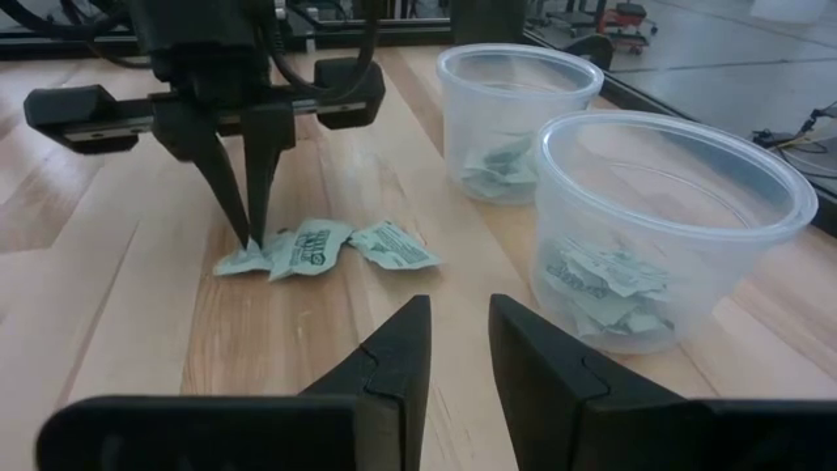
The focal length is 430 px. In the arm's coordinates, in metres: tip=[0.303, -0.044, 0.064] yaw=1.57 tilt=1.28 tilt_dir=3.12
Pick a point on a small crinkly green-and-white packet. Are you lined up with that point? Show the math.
Small crinkly green-and-white packet: pixel (385, 244)
Going straight down, the gripper lands: below the image
Offset right in the image ≈ -0.026 m
Offset up in the image ≈ 0.133 m
Image right, in the arm's axes = (cos(yaw), sin(yaw)) = (cos(1.57), sin(1.57)) = (0.001, 1.000)
Image up, in the arm's axes = (-sin(yaw), cos(yaw)) = (-1.000, 0.001)
Move = offset right · image right + offset up · image up = -0.026 · (0.001, 1.000) + 0.133 · (-1.000, 0.001) = (-0.133, -0.026) m
Goal = tip + move = (0.303, -0.044) + (-0.133, -0.026) = (0.170, -0.070) m
Length of the move = √((-0.133)² + (-0.026)²) = 0.136 m
Lined up (within 0.02 m)? 0.136 ≥ 0.02, so no
